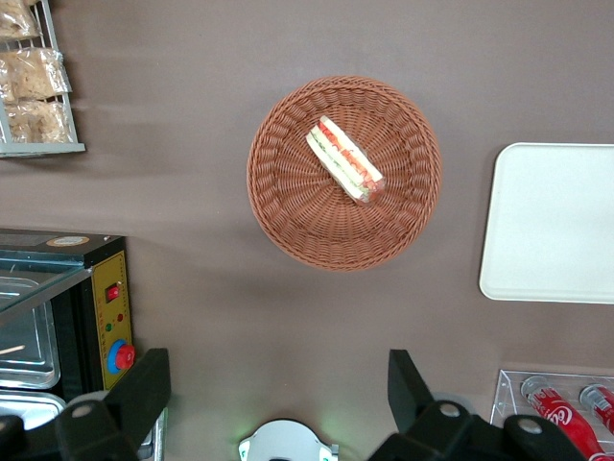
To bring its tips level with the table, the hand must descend 479 mm.
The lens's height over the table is 623 mm.
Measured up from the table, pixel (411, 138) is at 29 mm.
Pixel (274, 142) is 28 mm above the table.
